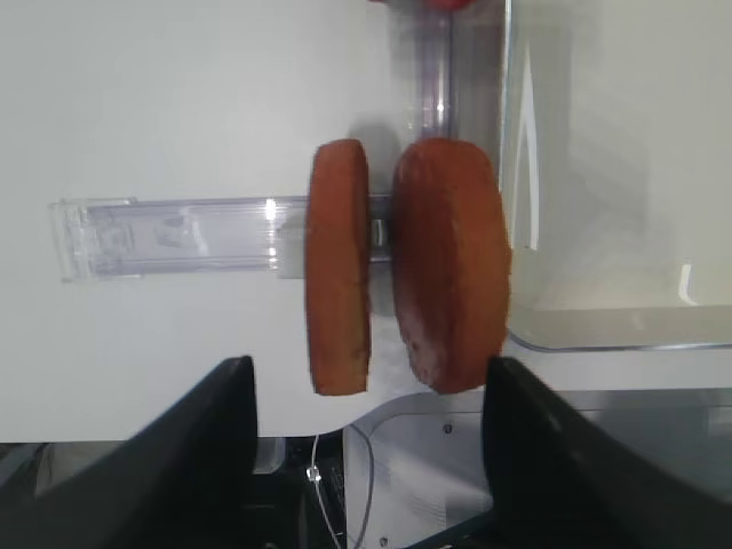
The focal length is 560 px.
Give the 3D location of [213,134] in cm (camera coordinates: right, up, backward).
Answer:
(-6.9, 5.1, -25.3)

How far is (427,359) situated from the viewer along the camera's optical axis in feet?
0.676

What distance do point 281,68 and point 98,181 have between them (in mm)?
99

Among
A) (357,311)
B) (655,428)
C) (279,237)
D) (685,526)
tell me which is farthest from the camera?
(655,428)

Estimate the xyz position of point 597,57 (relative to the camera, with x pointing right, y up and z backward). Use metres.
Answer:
(0.099, 0.082, -0.242)

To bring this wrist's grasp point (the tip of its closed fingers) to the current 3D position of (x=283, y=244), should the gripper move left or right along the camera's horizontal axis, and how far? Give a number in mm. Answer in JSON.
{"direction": "left", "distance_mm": 34}

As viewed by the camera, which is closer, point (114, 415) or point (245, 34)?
point (245, 34)

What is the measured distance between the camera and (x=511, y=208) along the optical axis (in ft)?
0.855

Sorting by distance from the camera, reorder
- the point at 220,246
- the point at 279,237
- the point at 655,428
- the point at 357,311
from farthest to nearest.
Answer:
the point at 655,428, the point at 220,246, the point at 279,237, the point at 357,311

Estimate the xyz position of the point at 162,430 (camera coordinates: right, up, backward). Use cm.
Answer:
(-3.1, -2.8, -8.6)

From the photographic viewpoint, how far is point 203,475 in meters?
0.086

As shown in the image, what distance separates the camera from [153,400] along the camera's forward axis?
0.290 metres

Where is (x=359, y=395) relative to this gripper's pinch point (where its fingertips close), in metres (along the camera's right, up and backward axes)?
(-0.005, -0.047, -0.168)

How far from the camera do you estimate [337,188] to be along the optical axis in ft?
0.566

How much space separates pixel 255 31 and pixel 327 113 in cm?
4.5

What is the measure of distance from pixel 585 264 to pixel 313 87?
0.151 m

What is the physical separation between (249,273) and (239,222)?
0.026 metres

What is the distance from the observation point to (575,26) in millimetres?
239

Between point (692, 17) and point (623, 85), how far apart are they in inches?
1.45

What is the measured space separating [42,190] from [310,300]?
0.167 m

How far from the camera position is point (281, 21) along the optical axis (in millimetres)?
239

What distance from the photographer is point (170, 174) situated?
25.7cm

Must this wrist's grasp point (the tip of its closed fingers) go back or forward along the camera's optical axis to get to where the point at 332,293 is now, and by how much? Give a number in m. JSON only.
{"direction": "forward", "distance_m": 0.045}

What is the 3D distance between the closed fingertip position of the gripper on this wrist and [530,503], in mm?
41

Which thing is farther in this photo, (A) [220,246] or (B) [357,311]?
(A) [220,246]

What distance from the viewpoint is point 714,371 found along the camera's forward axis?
28.3 centimetres

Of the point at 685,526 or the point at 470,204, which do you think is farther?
the point at 470,204
